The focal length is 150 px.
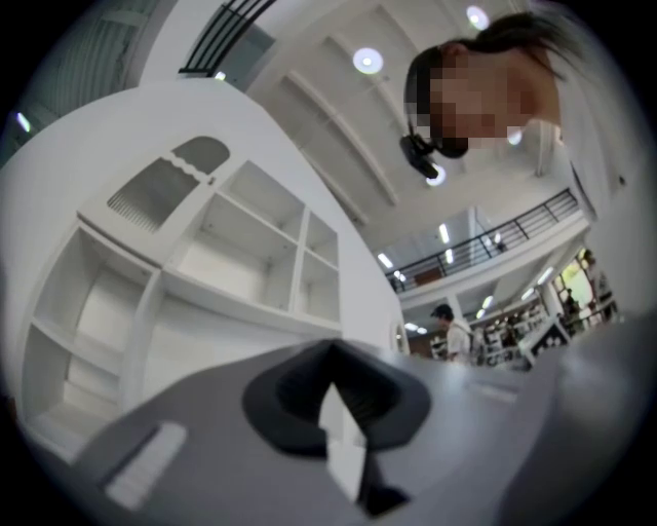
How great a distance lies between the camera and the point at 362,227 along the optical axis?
668.1 centimetres

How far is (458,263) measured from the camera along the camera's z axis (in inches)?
161.20

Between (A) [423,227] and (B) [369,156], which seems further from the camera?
(A) [423,227]

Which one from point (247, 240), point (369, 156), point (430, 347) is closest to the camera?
point (247, 240)

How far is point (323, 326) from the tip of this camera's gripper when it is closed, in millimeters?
521

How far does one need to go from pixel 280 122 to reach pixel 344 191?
306.8cm

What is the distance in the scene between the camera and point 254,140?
1.056 meters

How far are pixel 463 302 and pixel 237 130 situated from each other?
6.336 m

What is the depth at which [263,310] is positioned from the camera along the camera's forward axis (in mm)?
435

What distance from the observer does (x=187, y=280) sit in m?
0.293

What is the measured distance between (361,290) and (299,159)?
163.3 centimetres

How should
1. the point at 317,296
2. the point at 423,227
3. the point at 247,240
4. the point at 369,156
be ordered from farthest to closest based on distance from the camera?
the point at 423,227 → the point at 369,156 → the point at 317,296 → the point at 247,240

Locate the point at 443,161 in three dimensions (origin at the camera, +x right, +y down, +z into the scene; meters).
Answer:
(3.899, -3.483, 3.997)

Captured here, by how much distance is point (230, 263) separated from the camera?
2.019ft

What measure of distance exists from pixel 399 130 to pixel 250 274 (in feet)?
18.195

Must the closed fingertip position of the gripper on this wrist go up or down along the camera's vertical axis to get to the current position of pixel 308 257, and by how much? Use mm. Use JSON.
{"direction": "up", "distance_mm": 84}

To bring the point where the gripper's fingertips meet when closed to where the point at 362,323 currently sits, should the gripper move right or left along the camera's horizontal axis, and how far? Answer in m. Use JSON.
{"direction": "right", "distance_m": 0.281}

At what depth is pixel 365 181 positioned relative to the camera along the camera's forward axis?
16.413 feet

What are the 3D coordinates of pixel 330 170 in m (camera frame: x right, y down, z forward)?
(0.012, -3.109, 4.668)

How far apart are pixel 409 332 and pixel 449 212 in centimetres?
521.9

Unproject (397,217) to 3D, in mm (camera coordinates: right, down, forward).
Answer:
(2671, -1823, 5646)

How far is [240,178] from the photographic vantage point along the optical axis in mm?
672

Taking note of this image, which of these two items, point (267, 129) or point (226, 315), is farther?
point (267, 129)

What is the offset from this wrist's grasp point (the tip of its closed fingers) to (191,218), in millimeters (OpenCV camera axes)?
(-388, -178, 223)

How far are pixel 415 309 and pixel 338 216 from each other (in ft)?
13.587

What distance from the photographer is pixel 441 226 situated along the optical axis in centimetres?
487.5

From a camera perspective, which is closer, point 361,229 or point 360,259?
point 360,259
